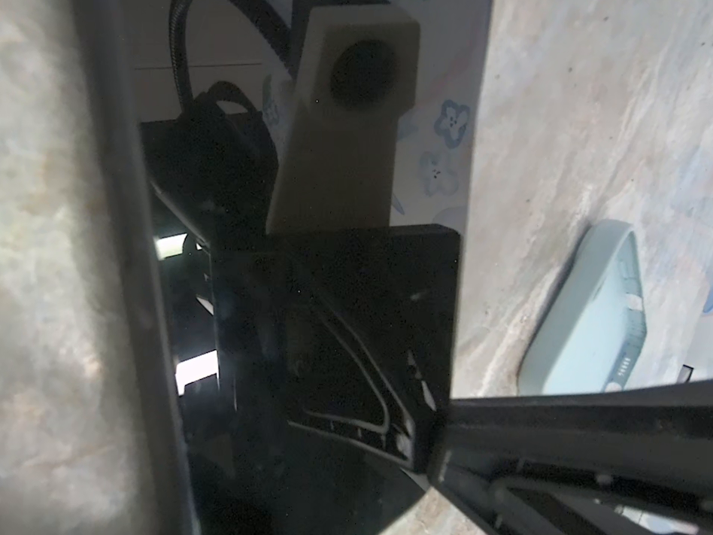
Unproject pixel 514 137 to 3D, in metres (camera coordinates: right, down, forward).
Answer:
(0.041, -0.033, 0.156)

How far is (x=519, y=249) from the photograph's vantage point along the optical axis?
18.2 centimetres

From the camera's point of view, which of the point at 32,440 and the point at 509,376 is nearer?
the point at 32,440

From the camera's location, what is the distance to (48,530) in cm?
6.8

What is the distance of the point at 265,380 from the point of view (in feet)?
0.299

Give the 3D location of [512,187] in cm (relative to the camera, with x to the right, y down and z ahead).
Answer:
(4.2, -2.2, 16.4)

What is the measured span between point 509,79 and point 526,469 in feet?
0.291

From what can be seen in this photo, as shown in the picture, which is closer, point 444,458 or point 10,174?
point 10,174

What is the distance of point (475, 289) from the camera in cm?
16.6

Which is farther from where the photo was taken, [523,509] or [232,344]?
[523,509]

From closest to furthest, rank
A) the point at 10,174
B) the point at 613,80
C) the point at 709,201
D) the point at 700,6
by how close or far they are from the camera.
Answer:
the point at 10,174 < the point at 613,80 < the point at 700,6 < the point at 709,201

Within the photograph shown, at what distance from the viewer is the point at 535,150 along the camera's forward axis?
0.170 metres

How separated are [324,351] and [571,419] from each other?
58 mm

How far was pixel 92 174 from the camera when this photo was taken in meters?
0.060

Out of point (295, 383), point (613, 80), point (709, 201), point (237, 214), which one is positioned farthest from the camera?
point (709, 201)

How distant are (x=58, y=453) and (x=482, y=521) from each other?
0.098 metres

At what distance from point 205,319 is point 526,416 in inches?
3.15

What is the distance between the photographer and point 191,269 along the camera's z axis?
0.073 m

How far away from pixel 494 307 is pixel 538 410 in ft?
0.190

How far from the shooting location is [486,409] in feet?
0.424

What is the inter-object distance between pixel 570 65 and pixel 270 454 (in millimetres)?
139

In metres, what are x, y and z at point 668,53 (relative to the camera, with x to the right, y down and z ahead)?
(0.119, -0.080, 0.244)

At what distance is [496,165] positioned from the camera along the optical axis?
0.153m
